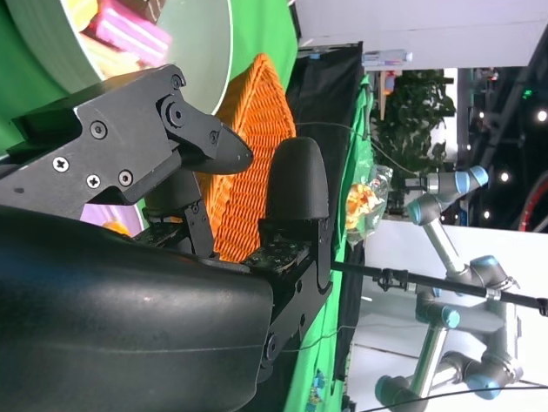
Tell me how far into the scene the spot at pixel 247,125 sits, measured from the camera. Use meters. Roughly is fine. 0.57
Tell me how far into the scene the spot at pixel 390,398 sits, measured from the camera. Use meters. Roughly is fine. 1.38
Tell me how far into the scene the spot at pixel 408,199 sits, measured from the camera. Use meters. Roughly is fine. 1.62
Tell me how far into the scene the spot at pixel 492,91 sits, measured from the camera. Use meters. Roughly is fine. 5.51
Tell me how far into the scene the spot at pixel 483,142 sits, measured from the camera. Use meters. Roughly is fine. 5.70
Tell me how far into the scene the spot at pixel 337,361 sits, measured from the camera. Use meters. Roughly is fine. 1.21
